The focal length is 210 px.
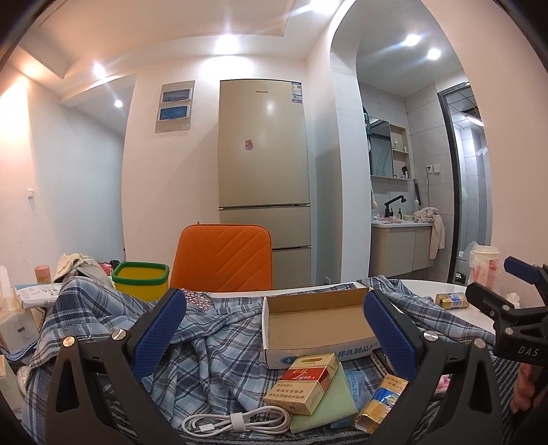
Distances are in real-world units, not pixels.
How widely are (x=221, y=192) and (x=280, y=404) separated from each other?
3.505 feet

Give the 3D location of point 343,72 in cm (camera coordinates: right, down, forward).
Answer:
(54.3, -117.4, 127.0)

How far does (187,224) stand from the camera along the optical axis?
1581 millimetres

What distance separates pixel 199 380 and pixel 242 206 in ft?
3.222

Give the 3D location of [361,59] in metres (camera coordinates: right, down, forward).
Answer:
(0.813, -1.533, 1.397)

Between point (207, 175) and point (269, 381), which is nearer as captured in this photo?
point (269, 381)

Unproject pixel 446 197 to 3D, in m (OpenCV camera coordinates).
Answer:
(1.669, -0.257, 1.520)

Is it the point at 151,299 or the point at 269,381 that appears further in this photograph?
the point at 151,299

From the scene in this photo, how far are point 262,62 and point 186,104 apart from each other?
82.1 cm

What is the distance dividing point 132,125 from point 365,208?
2046 millimetres

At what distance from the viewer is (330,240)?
1536 millimetres

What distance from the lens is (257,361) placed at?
0.871 ft

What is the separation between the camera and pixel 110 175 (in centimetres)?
260.2

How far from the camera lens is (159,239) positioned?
1548 mm

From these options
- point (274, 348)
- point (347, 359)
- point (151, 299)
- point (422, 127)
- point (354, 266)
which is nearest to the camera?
point (347, 359)

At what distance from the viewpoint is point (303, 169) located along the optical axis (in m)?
1.196

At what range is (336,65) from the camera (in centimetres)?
125.5

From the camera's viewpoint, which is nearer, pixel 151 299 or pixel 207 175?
pixel 151 299

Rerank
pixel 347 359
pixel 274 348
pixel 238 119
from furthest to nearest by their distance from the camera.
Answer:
pixel 238 119
pixel 274 348
pixel 347 359

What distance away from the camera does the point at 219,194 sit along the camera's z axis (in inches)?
44.16

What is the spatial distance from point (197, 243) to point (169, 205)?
107.3 cm

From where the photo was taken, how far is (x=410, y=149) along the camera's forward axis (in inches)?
74.12

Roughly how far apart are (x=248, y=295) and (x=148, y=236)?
1399 millimetres
